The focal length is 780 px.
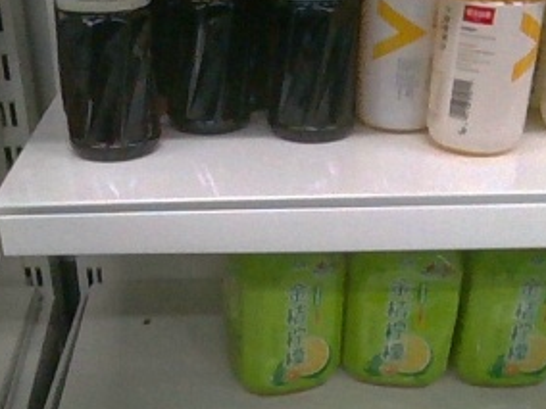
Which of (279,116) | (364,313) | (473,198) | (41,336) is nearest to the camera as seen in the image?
(473,198)

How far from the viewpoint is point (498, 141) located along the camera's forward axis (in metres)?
0.54

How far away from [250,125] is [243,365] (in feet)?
0.76

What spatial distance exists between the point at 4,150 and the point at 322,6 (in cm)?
43.0

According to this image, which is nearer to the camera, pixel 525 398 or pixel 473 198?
pixel 473 198

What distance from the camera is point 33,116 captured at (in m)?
0.81

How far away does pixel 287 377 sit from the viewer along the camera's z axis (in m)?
0.70

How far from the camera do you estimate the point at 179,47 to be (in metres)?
0.56

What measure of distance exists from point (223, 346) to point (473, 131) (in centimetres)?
36.2

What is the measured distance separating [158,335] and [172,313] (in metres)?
0.04

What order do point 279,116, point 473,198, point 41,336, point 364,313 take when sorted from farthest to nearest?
point 41,336, point 364,313, point 279,116, point 473,198

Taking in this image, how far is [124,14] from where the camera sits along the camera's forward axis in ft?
1.66

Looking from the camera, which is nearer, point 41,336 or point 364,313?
point 364,313

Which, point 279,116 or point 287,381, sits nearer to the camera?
point 279,116

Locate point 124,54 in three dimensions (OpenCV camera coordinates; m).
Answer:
(-0.098, -0.098, 0.514)

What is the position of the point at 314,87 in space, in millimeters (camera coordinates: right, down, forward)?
(28, -82, 557)

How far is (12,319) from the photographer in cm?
82.1

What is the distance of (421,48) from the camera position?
556mm

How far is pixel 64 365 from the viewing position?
2.464 ft

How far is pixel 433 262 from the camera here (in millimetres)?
665

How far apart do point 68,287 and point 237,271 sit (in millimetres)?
317

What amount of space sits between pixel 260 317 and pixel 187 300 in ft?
0.70

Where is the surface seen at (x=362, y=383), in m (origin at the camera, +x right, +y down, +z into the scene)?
(0.083, 0.169, 0.725)
